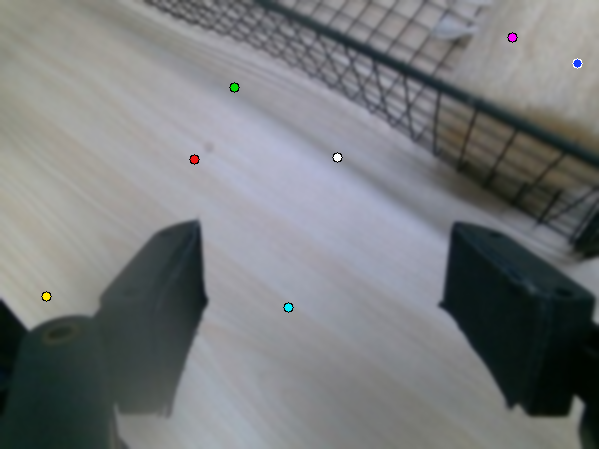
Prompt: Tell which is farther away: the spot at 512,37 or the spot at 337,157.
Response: spot at 337,157

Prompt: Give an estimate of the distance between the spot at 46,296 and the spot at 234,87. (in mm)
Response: 169

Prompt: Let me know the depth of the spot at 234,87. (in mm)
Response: 234

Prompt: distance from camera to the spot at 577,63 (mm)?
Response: 124

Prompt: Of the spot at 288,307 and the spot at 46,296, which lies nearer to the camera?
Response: spot at 288,307

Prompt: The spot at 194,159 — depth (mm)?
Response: 231

